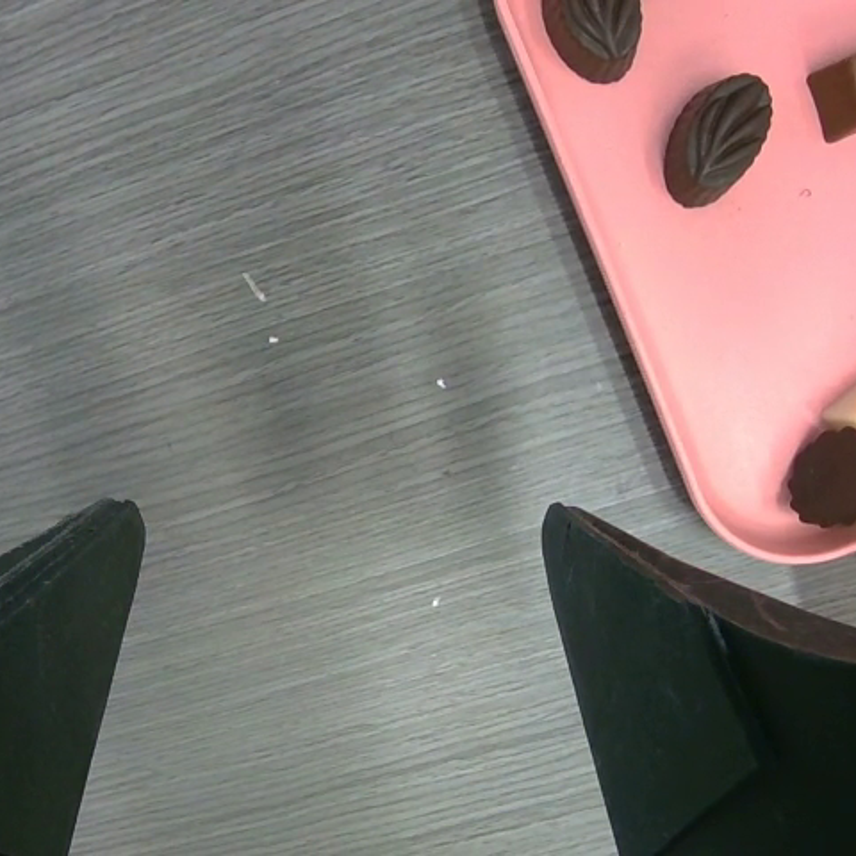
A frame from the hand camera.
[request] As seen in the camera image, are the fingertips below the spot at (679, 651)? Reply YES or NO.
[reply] NO.
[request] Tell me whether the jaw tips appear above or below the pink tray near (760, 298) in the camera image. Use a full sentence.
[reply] In the camera image, the jaw tips are below the pink tray near (760, 298).
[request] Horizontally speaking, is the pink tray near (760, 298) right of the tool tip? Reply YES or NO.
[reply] YES
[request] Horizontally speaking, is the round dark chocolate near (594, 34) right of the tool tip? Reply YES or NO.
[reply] YES
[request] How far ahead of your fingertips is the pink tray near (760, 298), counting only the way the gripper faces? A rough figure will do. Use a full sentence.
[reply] Moving straight along its axis, the tool tip reaches the level of the pink tray near (760, 298) after 3 in.
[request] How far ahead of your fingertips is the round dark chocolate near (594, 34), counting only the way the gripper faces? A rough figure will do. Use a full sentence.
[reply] Only counting the approach direction, the round dark chocolate near (594, 34) is forward of the fingertip plane by 5 in.
